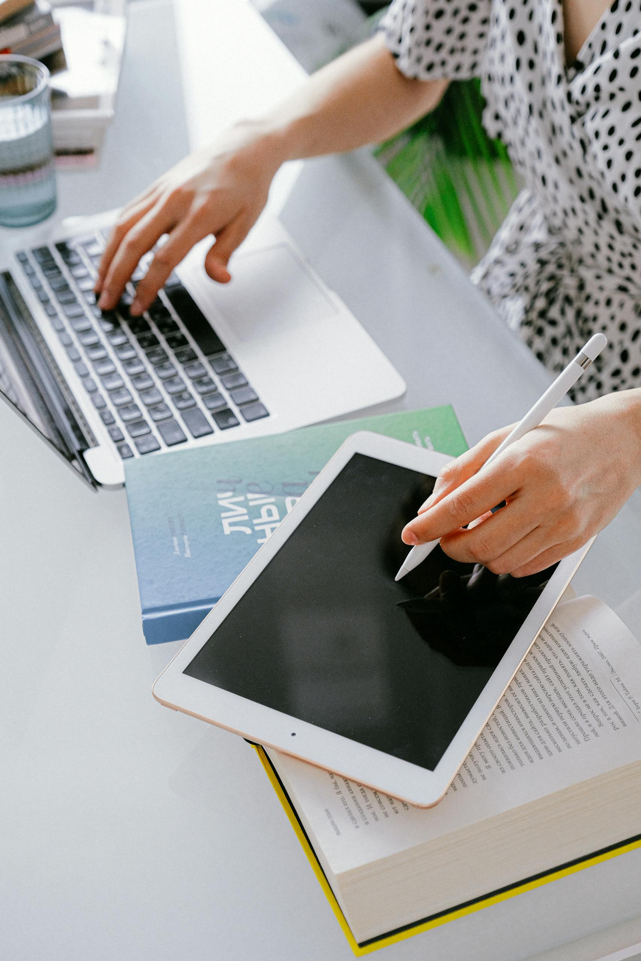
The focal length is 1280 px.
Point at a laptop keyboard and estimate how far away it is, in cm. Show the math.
Location: (139, 354)
Opposite edges: (20, 252), (230, 429)
Size in the image = √((230 − 20)² + (429 − 252)²) = 275 px
Physical size ≈ 17.2 cm
Distance from the camera = focal length × physical size ÷ size in the image = 1280 × 17.2 ÷ 275 = 80.1 cm
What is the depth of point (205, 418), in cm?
77.3
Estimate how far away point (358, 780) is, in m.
0.60
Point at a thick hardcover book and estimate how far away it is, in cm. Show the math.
Location: (234, 507)
Opposite edges: (136, 568), (448, 407)
Size in the image = √((448 − 136)² + (568 − 407)²) = 351 px
Physical size ≈ 19.7 cm
Distance from the camera = focal length × physical size ÷ size in the image = 1280 × 19.7 ÷ 351 = 71.8 cm
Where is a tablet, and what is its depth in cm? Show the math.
Location: (361, 635)
Opposite edges: (165, 704), (584, 551)
Size in the image = √((584 − 165)² + (704 − 551)²) = 446 px
Physical size ≈ 22.5 cm
Distance from the camera = focal length × physical size ÷ size in the image = 1280 × 22.5 ÷ 446 = 64.6 cm
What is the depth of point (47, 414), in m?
0.76
